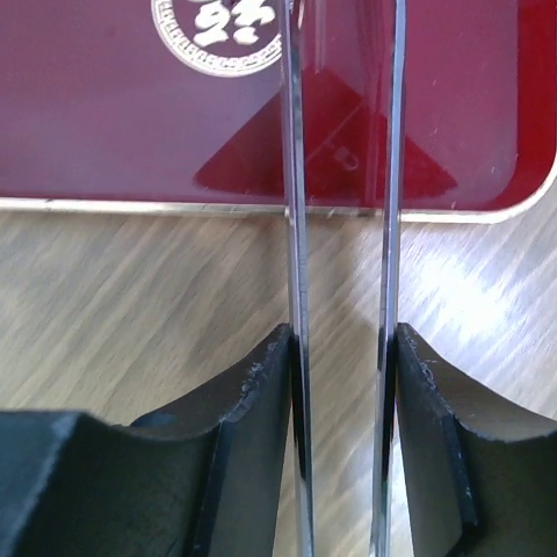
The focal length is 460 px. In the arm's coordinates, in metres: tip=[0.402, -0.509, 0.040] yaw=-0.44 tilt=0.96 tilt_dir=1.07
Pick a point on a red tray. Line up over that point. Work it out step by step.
Red tray: at (116, 105)
Spot straight below the gripper: (336, 332)
Offset right in the image ≈ -0.080 m
Offset up in the image ≈ 0.084 m
Image right, in the arm's axes = (cos(yaw), sin(yaw)) = (cos(-0.44), sin(-0.44)) = (0.905, -0.426)
Image up, in the arm's axes = (-sin(yaw), cos(yaw)) = (0.426, 0.905)
Move = offset right × image right + offset up × image up = -0.080 × (0.905, -0.426) + 0.084 × (0.426, 0.905) = (-0.037, 0.110) m
Target = tip + move = (0.402, -0.509) + (-0.037, 0.110) = (0.365, -0.399) m
Distance to move = √((-0.037)² + 0.110²) = 0.116 m
Lined up before moving (within 0.02 m)? 0.116 ≥ 0.02, so no
